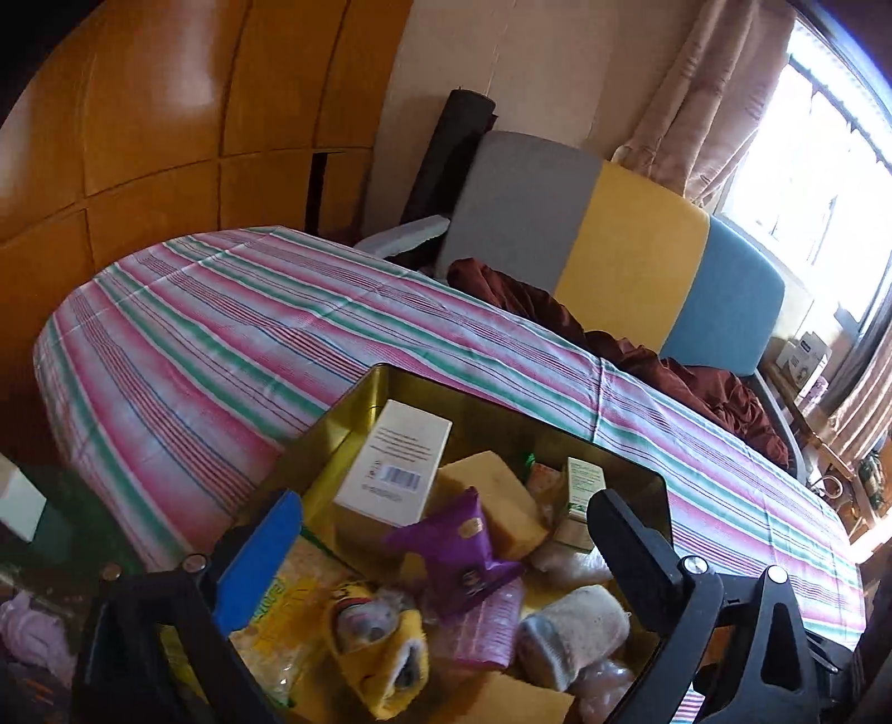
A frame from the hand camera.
<question>How about the white box at (396, 463), does it exceed 0.03 m across?</question>
<answer>yes</answer>
<question>How do the white box at (396, 463) and the yellow sock at (377, 647) compare, which is closer to the camera?</question>
<answer>Should be the yellow sock.</answer>
<question>Of the tin at (385, 385) and the purple packet at (463, 552), which has the smaller depth?</question>
<answer>The purple packet is closer to the camera.</answer>
